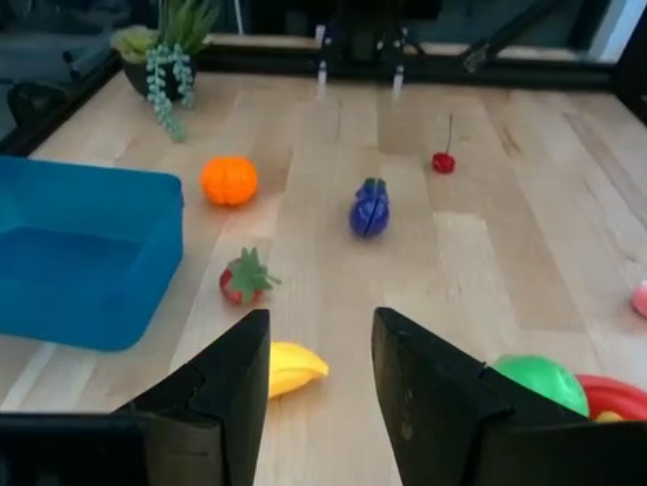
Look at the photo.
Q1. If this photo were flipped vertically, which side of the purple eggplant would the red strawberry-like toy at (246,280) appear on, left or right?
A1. Left.

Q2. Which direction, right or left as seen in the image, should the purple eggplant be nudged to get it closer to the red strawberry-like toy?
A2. Left.

